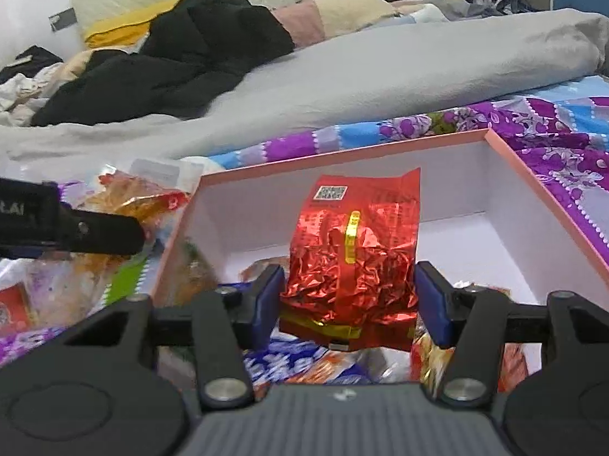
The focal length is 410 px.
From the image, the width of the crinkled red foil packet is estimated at 0.044m.
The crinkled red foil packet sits 0.132m from the camera.
